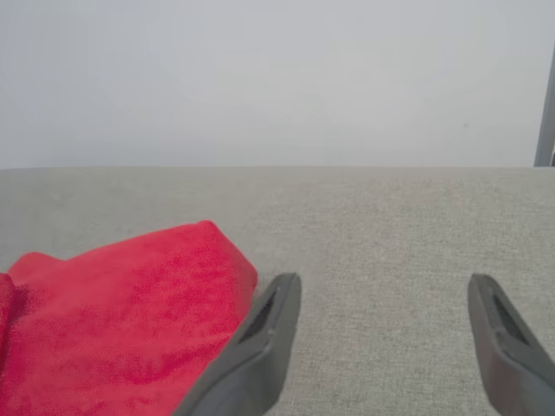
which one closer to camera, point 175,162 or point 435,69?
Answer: Point 435,69
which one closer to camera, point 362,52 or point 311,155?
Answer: Point 362,52
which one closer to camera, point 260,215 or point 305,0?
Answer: Point 260,215
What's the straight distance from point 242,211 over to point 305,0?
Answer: 31.3 centimeters
